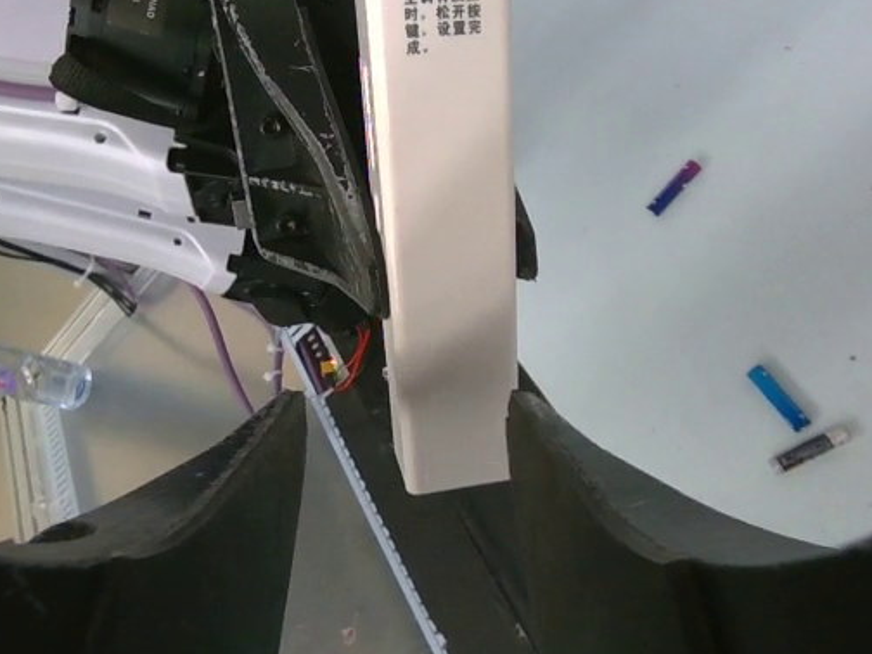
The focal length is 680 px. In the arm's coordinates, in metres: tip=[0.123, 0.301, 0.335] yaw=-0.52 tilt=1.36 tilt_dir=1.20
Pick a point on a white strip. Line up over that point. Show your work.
White strip: at (435, 641)
Spot straight below the gripper: (430, 416)
Gap right in the image ~ -0.199 m
Gap up in the image ~ -0.053 m
Image right, in the arm's axes = (cos(yaw), sin(yaw)) = (cos(-0.52), sin(-0.52)) = (0.868, -0.497)
Image up, in the arm's axes = (-sin(yaw), cos(yaw)) = (0.497, 0.868)
Move = gap right * image right + gap up * image up = -0.199 * (0.868, -0.497) + (-0.053) * (0.497, 0.868) = (-0.199, 0.053) m
New position = tip + move = (0.123, 0.301) + (-0.199, 0.053) = (-0.076, 0.354) m
Distance to move = sqrt((-0.199)**2 + 0.053**2) = 0.206 m
Already lined up (within 0.02 m)? 0.206 >= 0.02, so no
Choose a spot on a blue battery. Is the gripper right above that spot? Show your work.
Blue battery: at (762, 378)
Spot straight below the gripper: (430, 416)
Gap right in the image ~ 0.038 m
Gap up in the image ~ 0.089 m
Image right, in the arm's axes = (cos(yaw), sin(yaw)) = (cos(-0.52), sin(-0.52)) = (0.868, -0.497)
Image up, in the arm's axes = (-sin(yaw), cos(yaw)) = (0.497, 0.868)
Move = gap right * image right + gap up * image up = 0.038 * (0.868, -0.497) + 0.089 * (0.497, 0.868) = (0.077, 0.058) m
New position = tip + move = (0.123, 0.301) + (0.077, 0.058) = (0.200, 0.359) m
Distance to move = sqrt(0.077**2 + 0.058**2) = 0.096 m
Lined up (within 0.02 m)? 0.096 >= 0.02, so no
